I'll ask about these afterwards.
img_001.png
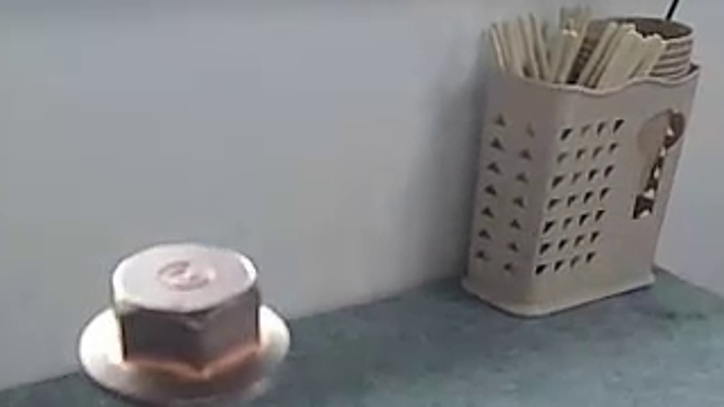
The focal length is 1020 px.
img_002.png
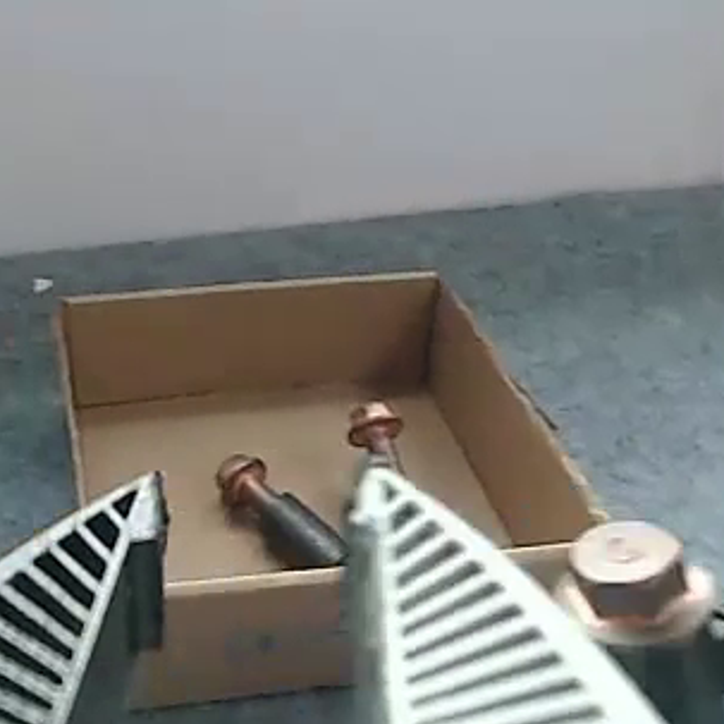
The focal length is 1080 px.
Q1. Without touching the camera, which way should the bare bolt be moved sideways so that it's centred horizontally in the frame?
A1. left

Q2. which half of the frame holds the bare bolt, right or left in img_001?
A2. left

